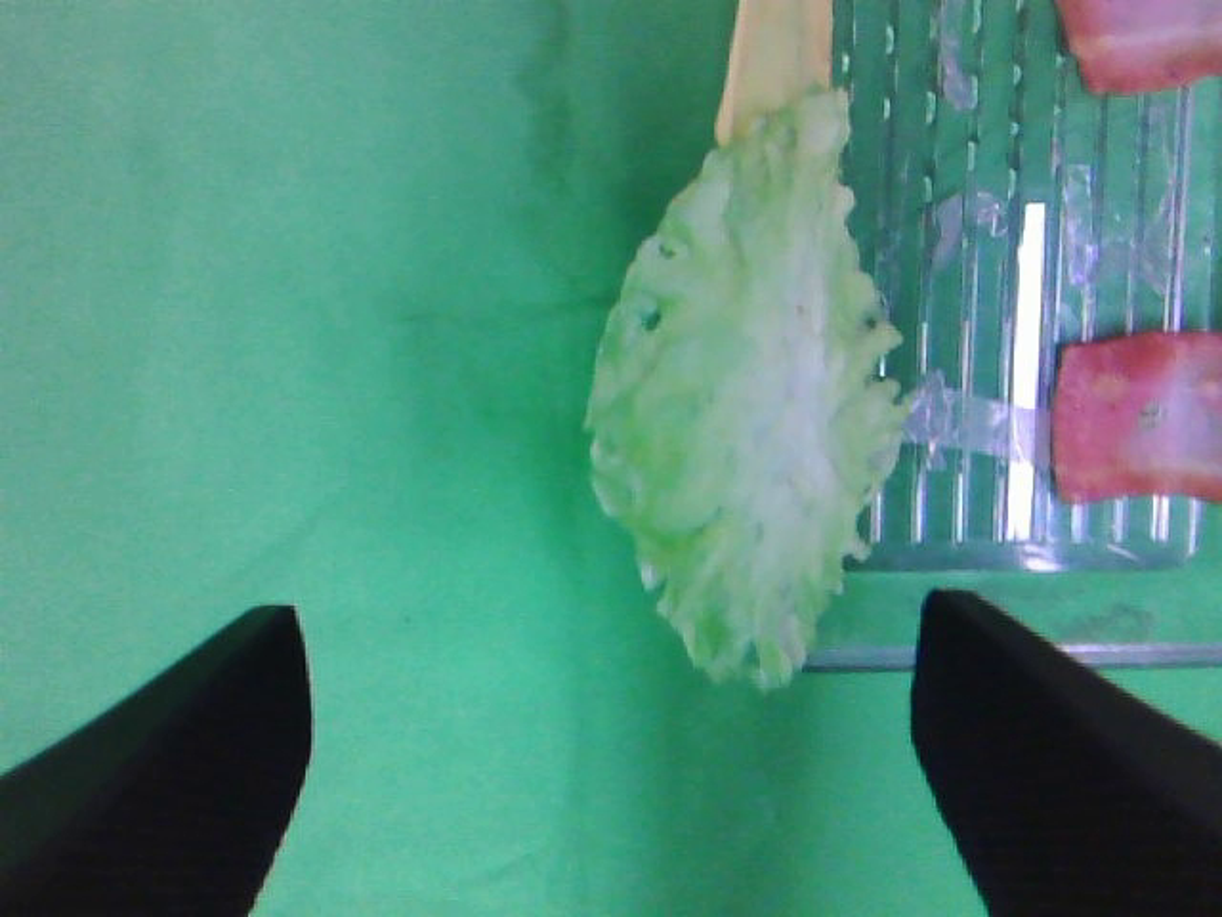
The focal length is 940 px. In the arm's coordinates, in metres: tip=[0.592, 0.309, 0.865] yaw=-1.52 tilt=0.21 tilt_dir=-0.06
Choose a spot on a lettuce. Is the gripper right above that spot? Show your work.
Lettuce: at (755, 409)
Where the gripper would land: (586, 458)
Gap right in the picture ≈ 0.032 m
Gap up in the picture ≈ 0.022 m
Picture right, in the arm's axes = (cos(yaw), sin(yaw)) = (cos(-1.52), sin(-1.52)) = (0.051, -0.999)
Picture up, in the arm's axes = (-sin(yaw), cos(yaw)) = (0.999, 0.051)
Move = gap right × picture right + gap up × picture up = 0.032 × (0.051, -0.999) + 0.022 × (0.999, 0.051) = (0.024, -0.031) m
Target = tip + move = (0.592, 0.309) + (0.024, -0.031) = (0.616, 0.278) m
Length of the move = √(0.024² + (-0.031)²) = 0.039 m
Lined up (within 0.02 m)? 0.039 ≥ 0.02, so no
